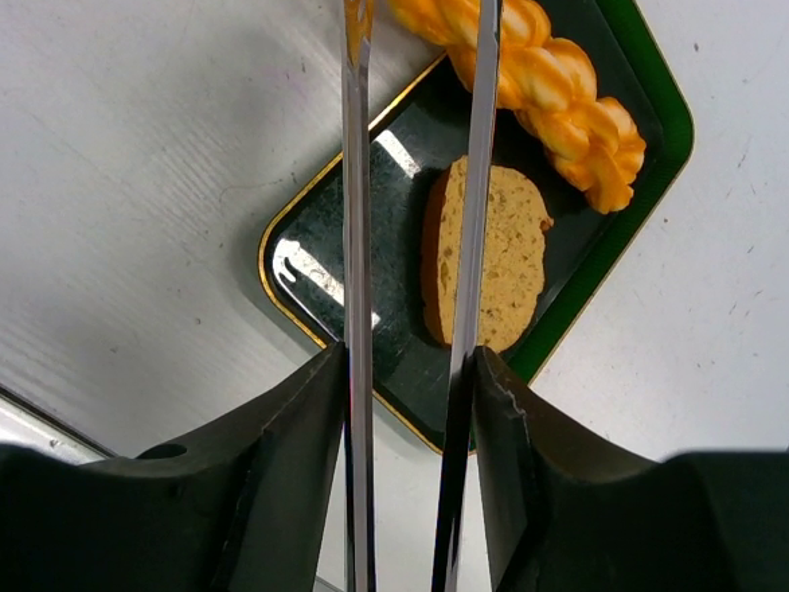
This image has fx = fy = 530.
**Question:** Does the black tray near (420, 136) lie closer than 40 centimetres to the tips of the claw?
A) No B) Yes
**Answer:** B

**Question:** Does the TCP fall short of the braided twist after 10 centimetres along its heading?
A) Yes B) No
**Answer:** A

**Question:** lateral offset of the braided twist from the gripper fingers?
A) right: 7.1 centimetres B) left: 7.1 centimetres
**Answer:** A

